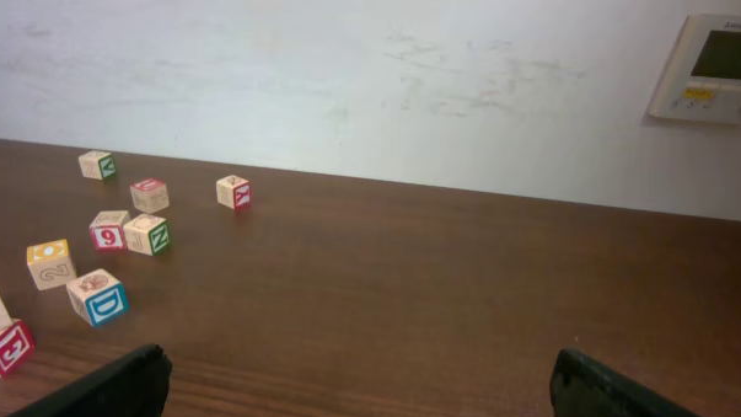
Question: Is the pale block seen at (50, 265) leftward or rightward of the gripper?
Answer: left

Question: how much do we shift the wrist sideways to center the fingers on the red-faced block seen at (1, 349)
Report lengths in centimetres. Roughly is fine.
Answer: left 25 cm

